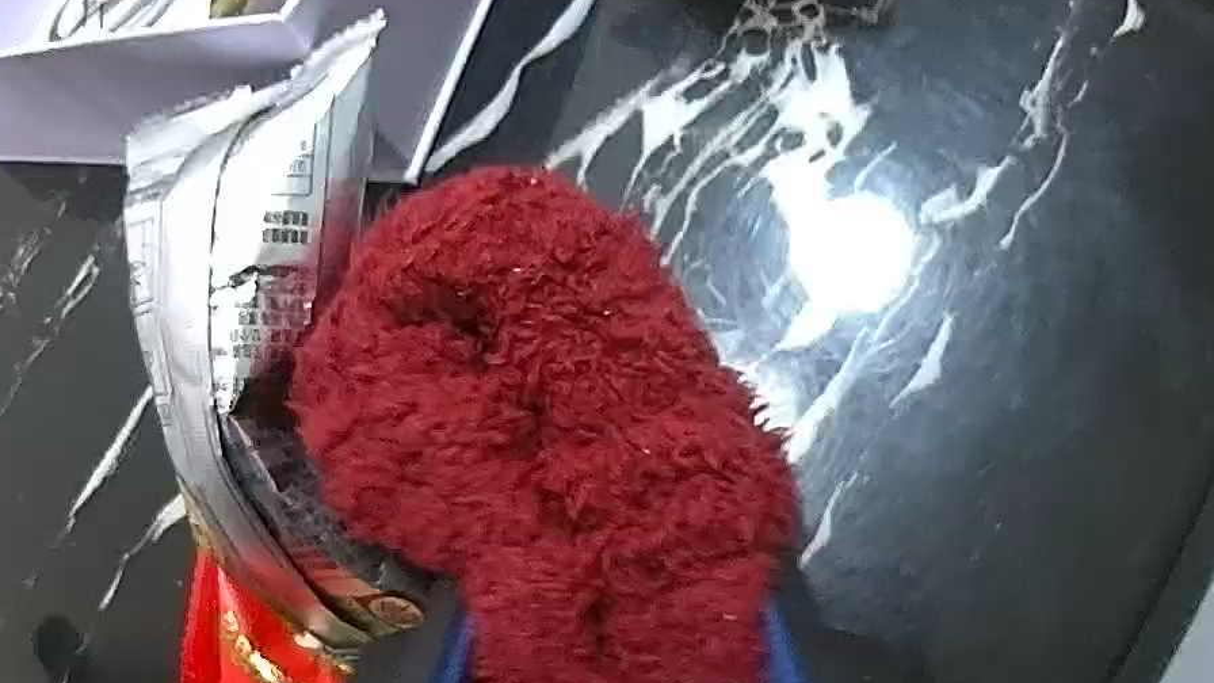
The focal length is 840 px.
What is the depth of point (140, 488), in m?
0.178
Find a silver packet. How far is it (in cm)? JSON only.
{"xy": [244, 193], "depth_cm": 12.5}
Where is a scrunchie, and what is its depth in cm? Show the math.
Pixel: (515, 405)
Opposite edges: (445, 574), (758, 423)
Size in the image = sqrt((758 - 445)^2 + (574 - 423)^2) = 348 px
Real size ≈ 4.8 cm
Depth = focal length * real size / size in the image = 840 * 4.8 / 348 = 11.6 cm
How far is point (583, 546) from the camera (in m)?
0.106
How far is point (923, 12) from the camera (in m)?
0.172
